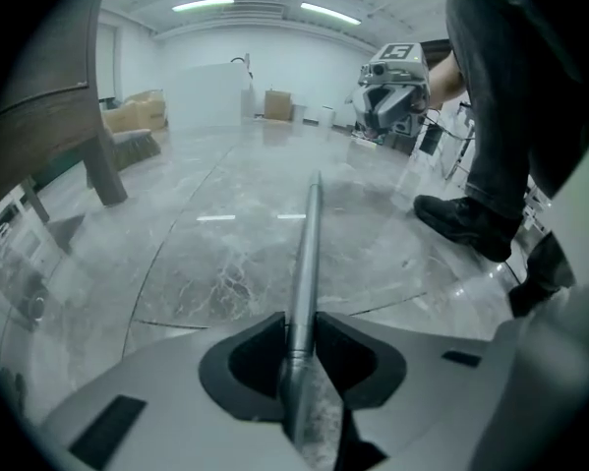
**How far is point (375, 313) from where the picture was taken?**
121mm.

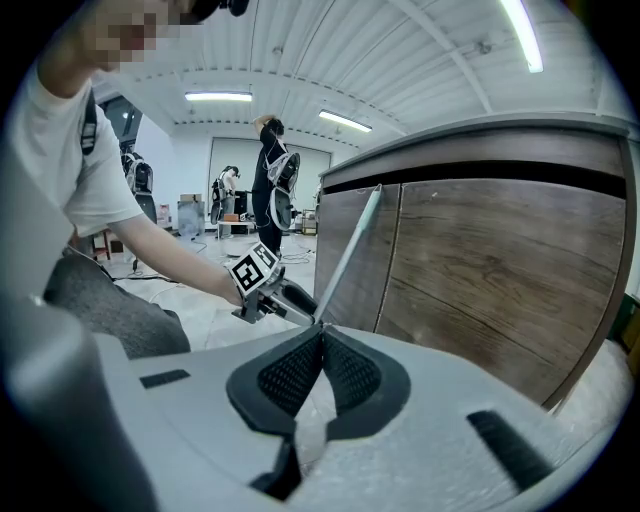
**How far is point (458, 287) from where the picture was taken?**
193mm.

